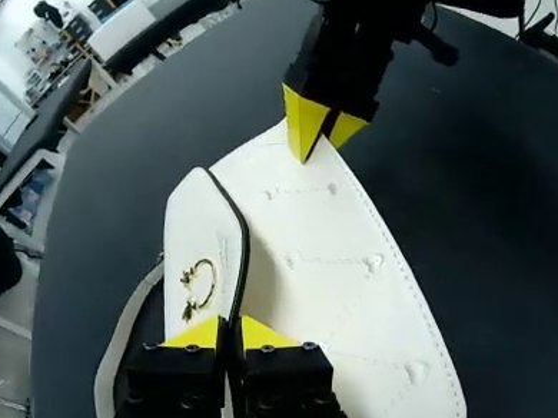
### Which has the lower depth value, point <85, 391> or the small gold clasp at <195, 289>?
the small gold clasp at <195, 289>

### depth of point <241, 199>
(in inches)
7.2 in

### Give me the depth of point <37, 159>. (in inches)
40.7 in

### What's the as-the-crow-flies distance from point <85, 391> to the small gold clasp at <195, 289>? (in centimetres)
19.1 cm

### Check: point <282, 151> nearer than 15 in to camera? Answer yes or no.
yes

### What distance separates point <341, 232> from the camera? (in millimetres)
141 mm

